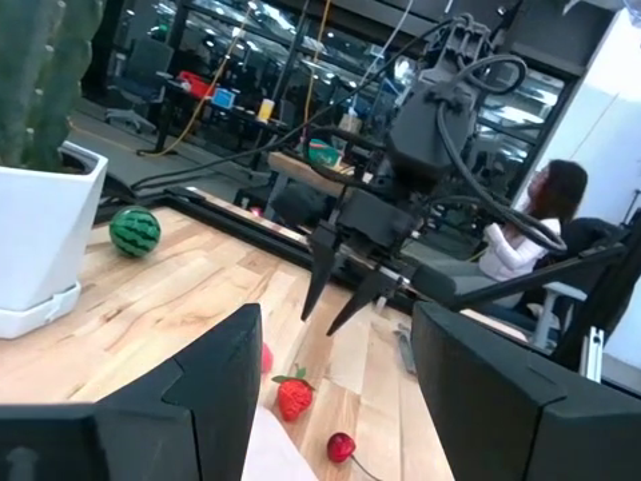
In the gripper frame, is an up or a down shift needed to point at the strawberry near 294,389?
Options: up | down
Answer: down
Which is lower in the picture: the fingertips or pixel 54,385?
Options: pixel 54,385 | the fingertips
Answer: pixel 54,385
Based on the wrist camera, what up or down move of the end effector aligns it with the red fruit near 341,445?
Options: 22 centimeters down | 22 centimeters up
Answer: 22 centimeters down
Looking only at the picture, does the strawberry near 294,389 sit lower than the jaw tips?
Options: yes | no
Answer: yes
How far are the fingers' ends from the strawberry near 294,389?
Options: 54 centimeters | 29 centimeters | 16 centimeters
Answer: 29 centimeters
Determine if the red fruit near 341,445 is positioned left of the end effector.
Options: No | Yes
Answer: No
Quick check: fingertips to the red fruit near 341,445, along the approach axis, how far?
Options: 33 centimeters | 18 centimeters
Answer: 18 centimeters
